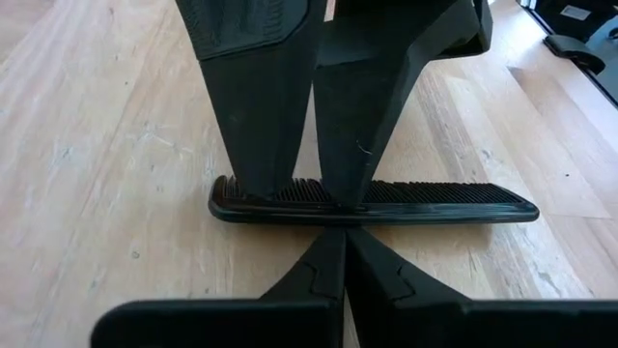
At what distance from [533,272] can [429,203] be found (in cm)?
4.9

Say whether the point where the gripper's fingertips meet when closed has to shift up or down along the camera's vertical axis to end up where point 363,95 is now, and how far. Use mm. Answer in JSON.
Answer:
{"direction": "up", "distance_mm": 44}

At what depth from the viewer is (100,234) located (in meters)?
0.09

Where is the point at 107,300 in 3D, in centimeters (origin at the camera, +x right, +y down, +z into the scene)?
(-5.2, 3.1, 7.9)

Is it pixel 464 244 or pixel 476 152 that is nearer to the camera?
pixel 464 244

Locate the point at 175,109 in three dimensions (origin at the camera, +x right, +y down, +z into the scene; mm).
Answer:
(-55, -28, 126)

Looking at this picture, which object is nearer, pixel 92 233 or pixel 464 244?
pixel 92 233

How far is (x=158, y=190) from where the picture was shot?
99mm

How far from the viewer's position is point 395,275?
0.220 ft

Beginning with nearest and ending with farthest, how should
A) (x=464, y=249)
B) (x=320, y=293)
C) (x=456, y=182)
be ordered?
(x=320, y=293), (x=464, y=249), (x=456, y=182)

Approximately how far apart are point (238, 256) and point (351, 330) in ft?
0.13

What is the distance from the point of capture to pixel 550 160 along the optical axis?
0.533 feet

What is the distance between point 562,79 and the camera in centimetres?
22.4

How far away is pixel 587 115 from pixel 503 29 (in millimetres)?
100

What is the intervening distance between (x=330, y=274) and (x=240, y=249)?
3.9 centimetres

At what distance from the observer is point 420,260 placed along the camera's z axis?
10.7 cm

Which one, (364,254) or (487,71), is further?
(487,71)

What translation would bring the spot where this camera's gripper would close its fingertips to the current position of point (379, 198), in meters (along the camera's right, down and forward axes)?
(0.014, -0.012, 0.001)

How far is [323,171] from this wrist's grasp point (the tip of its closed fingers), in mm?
25

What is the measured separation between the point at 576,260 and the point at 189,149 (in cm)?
15.7

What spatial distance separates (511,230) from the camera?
0.12 metres

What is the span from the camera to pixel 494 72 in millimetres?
209

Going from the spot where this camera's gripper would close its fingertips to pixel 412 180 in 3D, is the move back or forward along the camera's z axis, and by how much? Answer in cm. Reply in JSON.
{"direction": "forward", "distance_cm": 2.2}

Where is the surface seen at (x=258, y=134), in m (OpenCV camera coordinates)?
(-0.012, -0.010, 0.070)

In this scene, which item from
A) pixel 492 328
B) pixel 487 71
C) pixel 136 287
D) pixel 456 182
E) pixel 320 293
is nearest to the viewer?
pixel 492 328

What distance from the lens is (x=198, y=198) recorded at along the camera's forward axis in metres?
0.10

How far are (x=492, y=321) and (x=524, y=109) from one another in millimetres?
197
